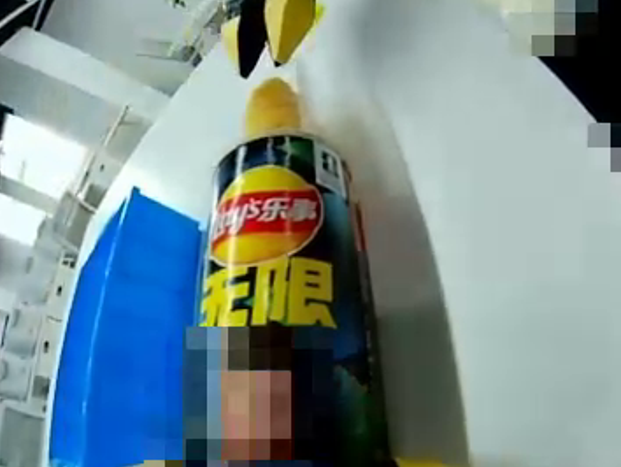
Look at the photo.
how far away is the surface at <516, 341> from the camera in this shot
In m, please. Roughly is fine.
0.10 metres
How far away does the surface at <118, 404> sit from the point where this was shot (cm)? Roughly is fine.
19 centimetres
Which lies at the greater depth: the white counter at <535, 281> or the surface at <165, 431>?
The surface at <165, 431>
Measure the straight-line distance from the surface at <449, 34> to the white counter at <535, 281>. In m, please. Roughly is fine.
0.16 metres
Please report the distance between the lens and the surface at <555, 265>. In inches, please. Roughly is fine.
4 inches
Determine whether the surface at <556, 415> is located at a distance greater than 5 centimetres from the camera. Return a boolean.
True
